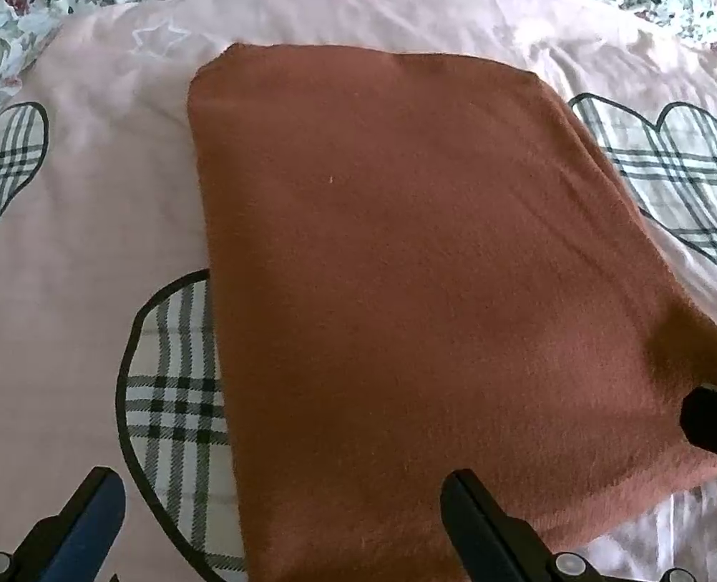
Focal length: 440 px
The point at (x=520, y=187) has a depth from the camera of 20.6cm.
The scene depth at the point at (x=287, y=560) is 13.2cm.
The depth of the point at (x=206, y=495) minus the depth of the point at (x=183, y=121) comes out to -11.6cm.
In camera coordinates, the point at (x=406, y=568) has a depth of 13.2cm.
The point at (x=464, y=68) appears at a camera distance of 25.7cm.
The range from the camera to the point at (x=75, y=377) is 18.7cm.
